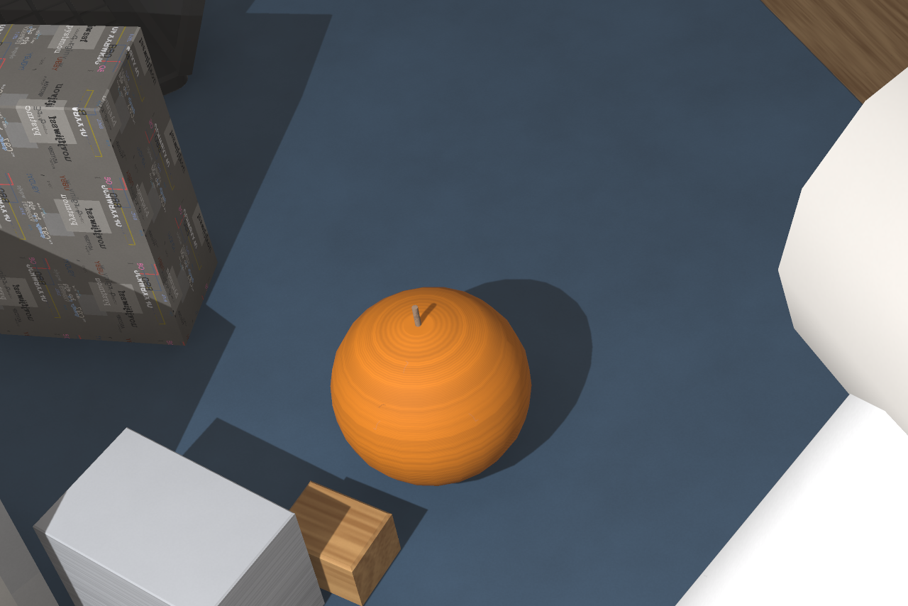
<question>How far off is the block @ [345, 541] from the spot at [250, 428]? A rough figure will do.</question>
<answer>0.10 meters.</answer>
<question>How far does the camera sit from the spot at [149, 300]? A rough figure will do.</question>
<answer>0.75 meters.</answer>
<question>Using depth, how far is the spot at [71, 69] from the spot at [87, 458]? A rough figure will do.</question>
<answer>0.17 meters.</answer>
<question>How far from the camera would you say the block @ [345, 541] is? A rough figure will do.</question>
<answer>0.65 meters.</answer>
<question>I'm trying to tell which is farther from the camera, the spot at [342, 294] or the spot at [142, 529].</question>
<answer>The spot at [342, 294].</answer>
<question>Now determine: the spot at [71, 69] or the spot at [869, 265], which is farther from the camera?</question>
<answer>The spot at [71, 69].</answer>
